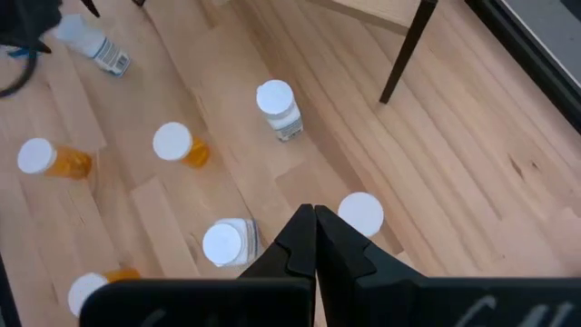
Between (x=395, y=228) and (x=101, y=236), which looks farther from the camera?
(x=101, y=236)

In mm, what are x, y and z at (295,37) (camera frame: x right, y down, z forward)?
(10, -178, 411)

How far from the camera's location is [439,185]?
352 millimetres

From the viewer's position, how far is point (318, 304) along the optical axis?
0.34 meters

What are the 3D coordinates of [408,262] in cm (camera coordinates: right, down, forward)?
(14.0, 11.3, 34.0)

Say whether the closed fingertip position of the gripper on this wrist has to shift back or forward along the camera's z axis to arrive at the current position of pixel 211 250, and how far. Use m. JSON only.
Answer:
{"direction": "forward", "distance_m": 0.174}

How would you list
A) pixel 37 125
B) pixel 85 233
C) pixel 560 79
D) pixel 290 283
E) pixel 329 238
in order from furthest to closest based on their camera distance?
1. pixel 37 125
2. pixel 85 233
3. pixel 560 79
4. pixel 329 238
5. pixel 290 283

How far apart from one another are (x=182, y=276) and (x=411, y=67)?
39.7cm

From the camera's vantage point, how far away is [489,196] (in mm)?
344

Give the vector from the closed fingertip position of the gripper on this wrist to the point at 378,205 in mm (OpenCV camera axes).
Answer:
(79, 22, 184)

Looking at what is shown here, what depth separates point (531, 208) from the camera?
0.34 meters

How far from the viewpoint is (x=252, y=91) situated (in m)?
0.40

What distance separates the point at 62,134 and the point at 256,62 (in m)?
0.30

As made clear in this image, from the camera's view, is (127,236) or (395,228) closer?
(395,228)

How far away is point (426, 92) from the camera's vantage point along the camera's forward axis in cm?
37.6

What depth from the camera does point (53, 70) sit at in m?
0.45

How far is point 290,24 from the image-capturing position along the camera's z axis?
416 mm

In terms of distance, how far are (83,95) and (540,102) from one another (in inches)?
24.37

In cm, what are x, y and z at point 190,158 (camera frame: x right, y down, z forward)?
(-11.6, -0.8, 34.9)

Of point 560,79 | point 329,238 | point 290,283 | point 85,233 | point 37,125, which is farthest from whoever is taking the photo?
point 37,125

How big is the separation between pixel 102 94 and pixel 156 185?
0.552 feet

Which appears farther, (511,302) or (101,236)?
(101,236)

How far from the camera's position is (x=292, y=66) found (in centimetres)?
40.4

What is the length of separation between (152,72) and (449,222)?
1.467 ft

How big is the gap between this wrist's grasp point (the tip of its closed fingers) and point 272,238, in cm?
26.5

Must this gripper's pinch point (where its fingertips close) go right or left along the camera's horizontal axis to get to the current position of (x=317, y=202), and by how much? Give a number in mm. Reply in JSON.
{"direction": "right", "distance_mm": 25}

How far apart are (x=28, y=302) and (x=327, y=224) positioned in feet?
1.60
